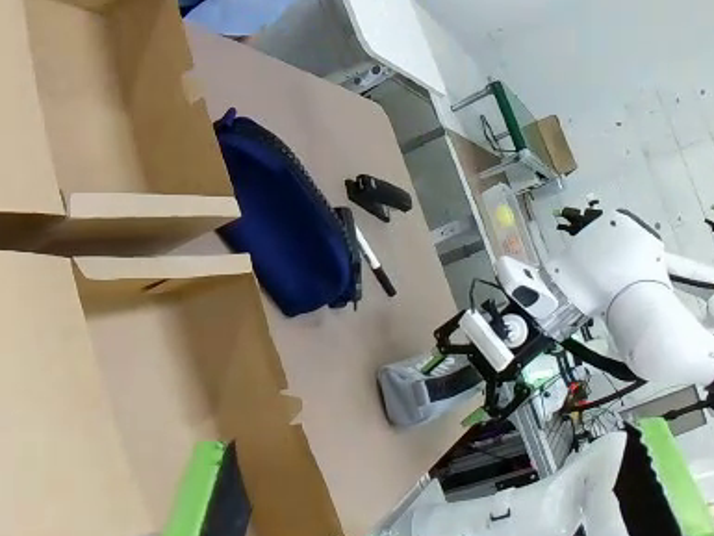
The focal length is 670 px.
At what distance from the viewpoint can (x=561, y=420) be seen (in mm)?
2140

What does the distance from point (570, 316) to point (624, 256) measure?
0.330ft

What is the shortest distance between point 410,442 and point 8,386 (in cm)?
63.5

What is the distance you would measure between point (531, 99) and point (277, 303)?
2.901 metres

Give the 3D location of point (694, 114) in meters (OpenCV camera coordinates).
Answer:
(1.665, -0.772, 2.991)

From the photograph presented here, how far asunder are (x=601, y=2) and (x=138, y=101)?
3207mm

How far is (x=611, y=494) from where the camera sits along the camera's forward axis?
87.1cm

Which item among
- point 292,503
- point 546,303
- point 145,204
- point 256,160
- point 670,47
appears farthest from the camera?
point 670,47

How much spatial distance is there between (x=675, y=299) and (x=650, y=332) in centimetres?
5.8

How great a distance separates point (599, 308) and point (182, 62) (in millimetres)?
554

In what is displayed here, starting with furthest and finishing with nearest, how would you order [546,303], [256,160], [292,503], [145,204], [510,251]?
[510,251] → [546,303] → [256,160] → [292,503] → [145,204]

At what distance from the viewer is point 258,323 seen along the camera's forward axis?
1.671 feet

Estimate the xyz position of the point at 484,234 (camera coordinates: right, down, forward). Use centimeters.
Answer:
(37.9, -10.0, 197.2)

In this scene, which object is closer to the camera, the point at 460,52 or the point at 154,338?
the point at 154,338

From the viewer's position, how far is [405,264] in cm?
105.1

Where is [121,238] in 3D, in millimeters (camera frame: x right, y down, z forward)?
(-172, -22, 471)

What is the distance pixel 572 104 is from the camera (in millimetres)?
3212

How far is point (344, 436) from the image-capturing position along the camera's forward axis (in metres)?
0.712

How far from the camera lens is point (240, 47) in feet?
2.670

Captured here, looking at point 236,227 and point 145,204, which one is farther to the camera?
point 236,227

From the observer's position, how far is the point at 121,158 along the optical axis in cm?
55.7

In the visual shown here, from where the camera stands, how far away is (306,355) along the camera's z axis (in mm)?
708

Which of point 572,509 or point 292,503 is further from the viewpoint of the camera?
point 572,509
